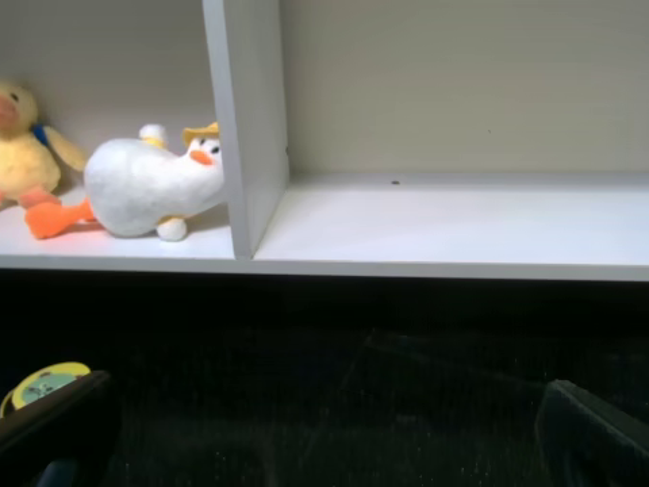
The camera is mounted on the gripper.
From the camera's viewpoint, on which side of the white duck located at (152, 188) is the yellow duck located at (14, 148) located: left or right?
left
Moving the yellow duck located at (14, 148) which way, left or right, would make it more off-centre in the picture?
left
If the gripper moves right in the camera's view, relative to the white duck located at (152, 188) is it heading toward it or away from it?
away from it
